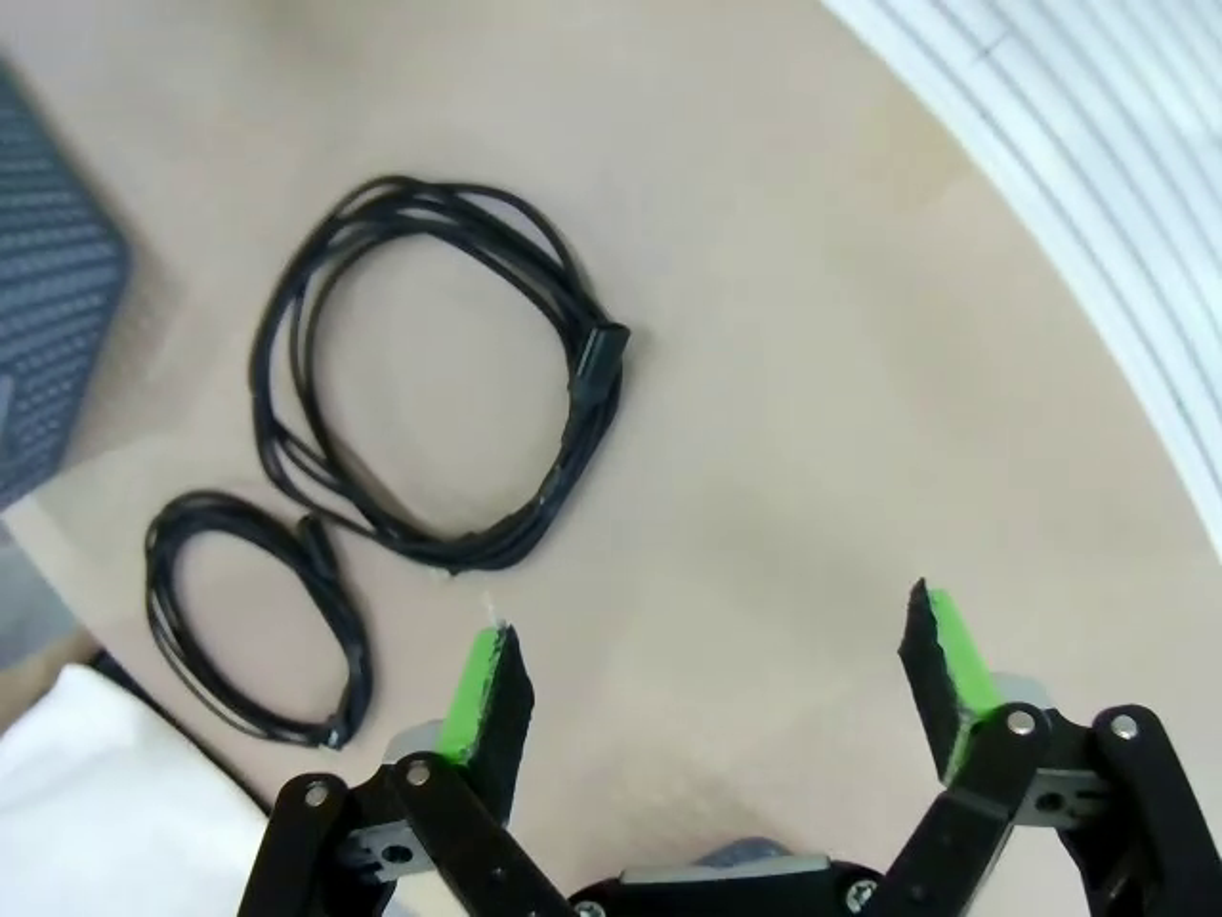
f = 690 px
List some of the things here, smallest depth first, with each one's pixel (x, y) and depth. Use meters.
gray plastic basket: [63, 264]; 0.258 m
coiled black cable: [499, 228]; 0.272 m
white ribbed object: [1098, 123]; 0.327 m
coiled black cable: [308, 553]; 0.340 m
white cloth: [105, 809]; 0.354 m

